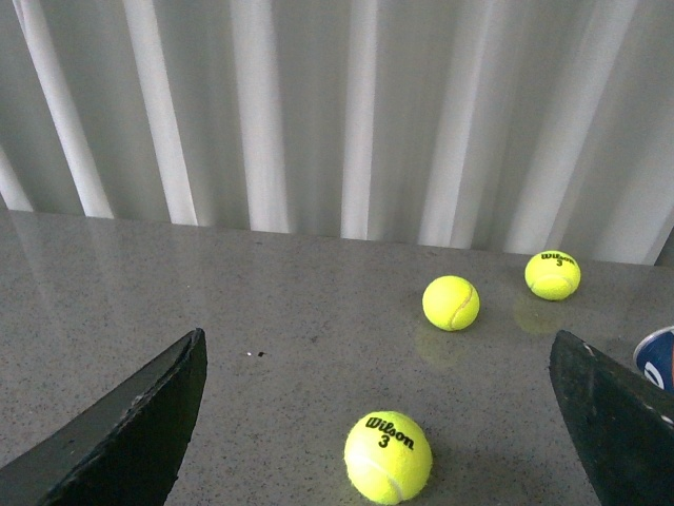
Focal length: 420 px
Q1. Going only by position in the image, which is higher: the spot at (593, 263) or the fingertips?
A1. The spot at (593, 263) is higher in the image.

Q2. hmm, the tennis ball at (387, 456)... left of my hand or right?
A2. That's right.

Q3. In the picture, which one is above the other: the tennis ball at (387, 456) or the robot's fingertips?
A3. In the picture, the robot's fingertips are above the tennis ball at (387, 456).

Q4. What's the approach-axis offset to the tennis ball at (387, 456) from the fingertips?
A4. 11.6 cm in the pointing direction.

